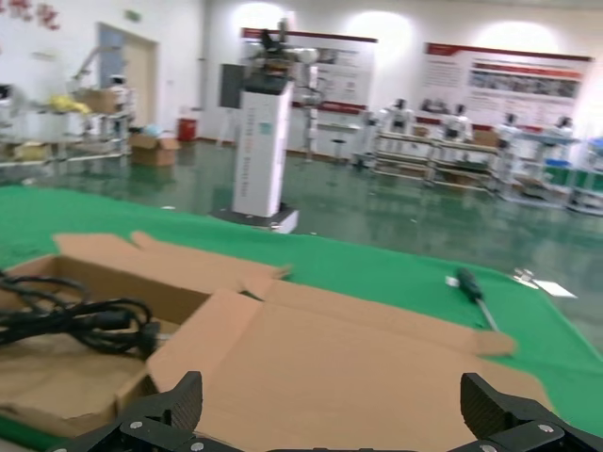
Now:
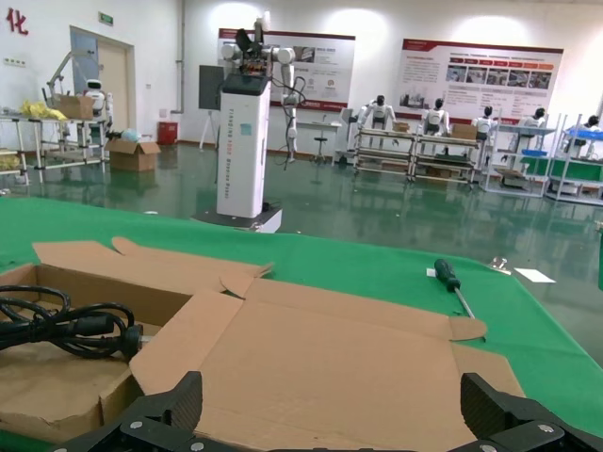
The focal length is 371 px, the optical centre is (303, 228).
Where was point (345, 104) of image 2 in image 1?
[364, 107]
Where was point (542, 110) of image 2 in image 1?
[567, 119]
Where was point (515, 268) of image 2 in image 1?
[534, 280]
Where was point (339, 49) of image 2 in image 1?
[361, 51]
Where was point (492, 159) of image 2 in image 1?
[512, 167]
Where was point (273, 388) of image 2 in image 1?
[292, 395]
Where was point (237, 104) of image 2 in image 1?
[258, 103]
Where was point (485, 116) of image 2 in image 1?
[507, 123]
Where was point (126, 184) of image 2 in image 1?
[145, 178]
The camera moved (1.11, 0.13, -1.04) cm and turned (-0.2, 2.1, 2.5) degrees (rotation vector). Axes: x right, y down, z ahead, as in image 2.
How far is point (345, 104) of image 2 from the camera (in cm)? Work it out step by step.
Same point in image 1: (364, 107)
Lens distortion: small
Without the rotation = (364, 107) rotated by (0.2, -2.1, -2.5) degrees = (345, 104)
Parallax in x = 345 - 345 = 0 px, too small to triangulate
Estimated depth: about 623.8 cm
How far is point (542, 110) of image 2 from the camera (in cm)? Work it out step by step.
Same point in image 1: (567, 119)
Lens distortion: small
Without the rotation = (567, 119) rotated by (0.2, -2.1, -2.5) degrees = (542, 109)
Parallax in y = 109 - 110 = -1 px, too small to triangulate
Estimated depth: about 564.7 cm
